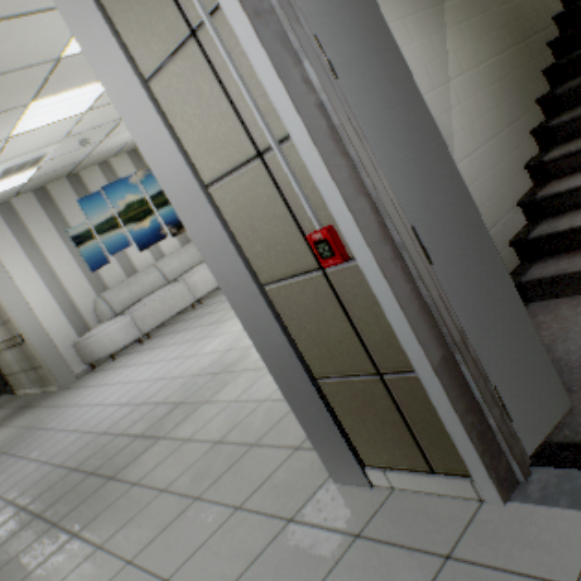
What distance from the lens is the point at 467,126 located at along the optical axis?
12.9 feet

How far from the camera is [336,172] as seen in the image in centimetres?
202

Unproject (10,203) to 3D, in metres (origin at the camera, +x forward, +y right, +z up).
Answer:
(10.61, -4.83, 1.55)

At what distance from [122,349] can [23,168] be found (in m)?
4.05

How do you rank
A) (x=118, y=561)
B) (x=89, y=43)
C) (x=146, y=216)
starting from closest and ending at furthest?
(x=89, y=43), (x=118, y=561), (x=146, y=216)

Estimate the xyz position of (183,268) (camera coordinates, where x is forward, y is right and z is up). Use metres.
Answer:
(12.02, -2.10, 0.49)

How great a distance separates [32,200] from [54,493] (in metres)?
6.83

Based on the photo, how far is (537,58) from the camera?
4.67 m

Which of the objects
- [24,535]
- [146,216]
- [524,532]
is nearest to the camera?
[524,532]

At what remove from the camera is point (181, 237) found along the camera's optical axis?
12.4m

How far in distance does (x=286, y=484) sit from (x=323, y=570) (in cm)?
85

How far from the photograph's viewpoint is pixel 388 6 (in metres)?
3.62

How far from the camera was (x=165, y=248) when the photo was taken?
39.9ft

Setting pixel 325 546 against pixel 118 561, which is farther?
pixel 118 561

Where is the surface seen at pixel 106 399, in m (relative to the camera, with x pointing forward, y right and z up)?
(8.04, -2.37, -1.39)

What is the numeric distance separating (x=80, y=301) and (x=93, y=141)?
3.14 m

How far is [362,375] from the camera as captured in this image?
8.22 ft

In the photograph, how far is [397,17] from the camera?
366cm

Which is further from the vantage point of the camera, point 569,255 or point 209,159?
point 569,255

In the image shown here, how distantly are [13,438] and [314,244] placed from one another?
8.09 meters

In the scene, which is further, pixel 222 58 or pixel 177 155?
pixel 177 155

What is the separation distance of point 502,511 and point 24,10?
4.22 m

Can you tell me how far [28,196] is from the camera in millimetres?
10806
